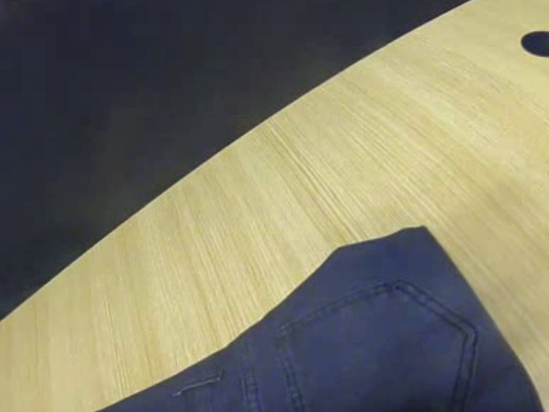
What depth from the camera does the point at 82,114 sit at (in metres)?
0.417

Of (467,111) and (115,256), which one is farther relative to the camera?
(115,256)

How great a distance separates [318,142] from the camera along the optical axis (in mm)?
443

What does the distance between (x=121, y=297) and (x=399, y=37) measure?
0.466 m

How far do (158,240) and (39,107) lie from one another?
209 mm

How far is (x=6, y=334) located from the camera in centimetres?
55.1

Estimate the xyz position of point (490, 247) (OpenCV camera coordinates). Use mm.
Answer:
(152, 27, 291)

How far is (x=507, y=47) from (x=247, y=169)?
318 millimetres

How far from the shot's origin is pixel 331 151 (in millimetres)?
427

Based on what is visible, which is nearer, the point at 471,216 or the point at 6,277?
the point at 471,216

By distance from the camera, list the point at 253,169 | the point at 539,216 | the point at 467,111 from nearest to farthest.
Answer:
the point at 539,216, the point at 467,111, the point at 253,169

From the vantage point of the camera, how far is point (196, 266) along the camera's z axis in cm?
43.3

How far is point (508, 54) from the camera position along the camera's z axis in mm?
391

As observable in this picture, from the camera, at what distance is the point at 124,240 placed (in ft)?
1.707

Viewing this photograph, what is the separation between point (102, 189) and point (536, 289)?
17.62 inches

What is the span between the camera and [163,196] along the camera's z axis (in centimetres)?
52.1

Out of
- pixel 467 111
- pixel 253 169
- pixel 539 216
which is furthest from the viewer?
pixel 253 169

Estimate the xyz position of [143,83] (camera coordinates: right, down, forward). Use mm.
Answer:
(-123, -141, 419)

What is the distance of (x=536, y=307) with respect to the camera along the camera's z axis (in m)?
0.248

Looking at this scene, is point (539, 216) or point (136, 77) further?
point (136, 77)

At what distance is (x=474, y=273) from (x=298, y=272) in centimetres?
14.1

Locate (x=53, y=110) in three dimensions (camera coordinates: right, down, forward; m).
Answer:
(-0.211, -0.115, 0.400)

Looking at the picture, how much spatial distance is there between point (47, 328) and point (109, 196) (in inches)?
8.26
